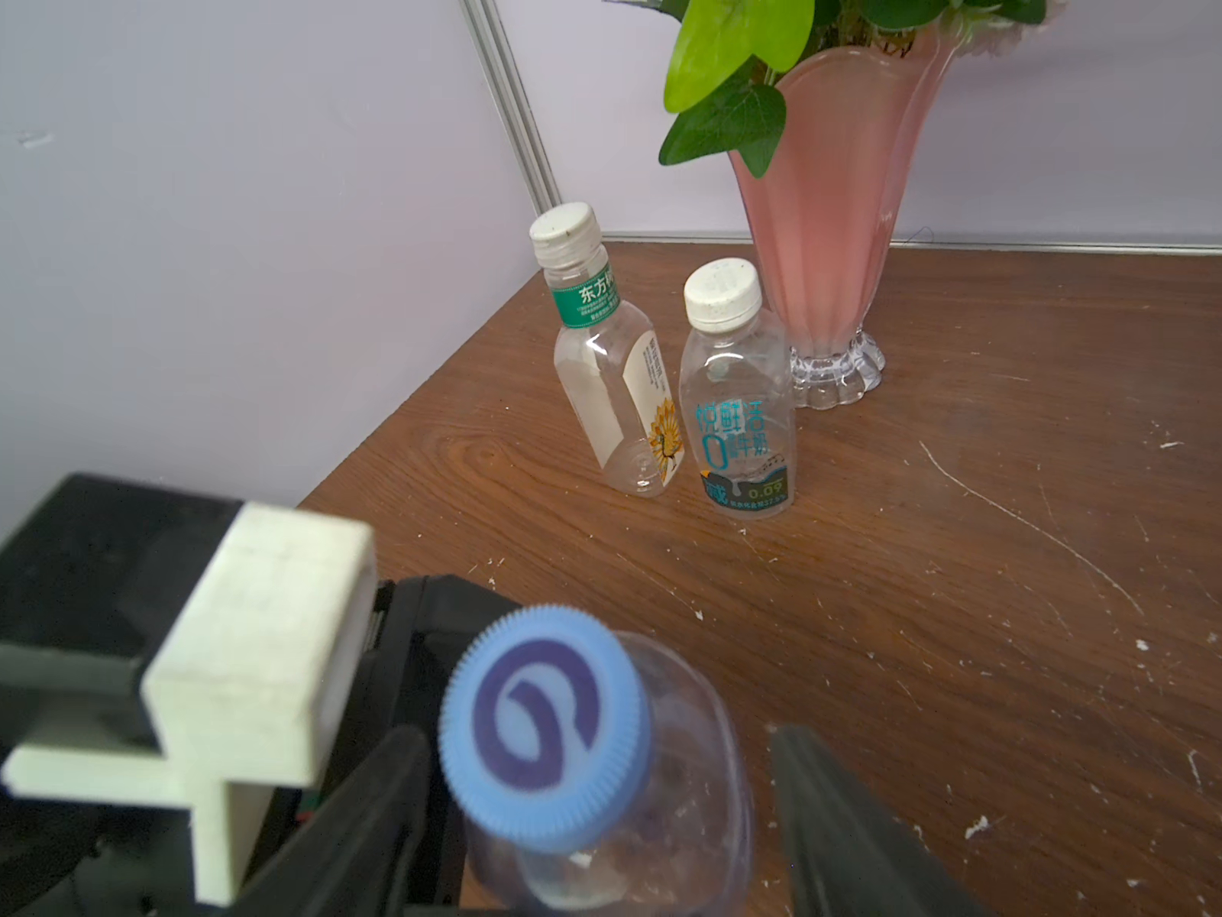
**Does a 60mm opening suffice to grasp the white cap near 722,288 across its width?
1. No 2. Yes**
2.

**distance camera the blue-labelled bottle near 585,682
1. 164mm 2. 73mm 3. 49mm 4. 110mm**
2.

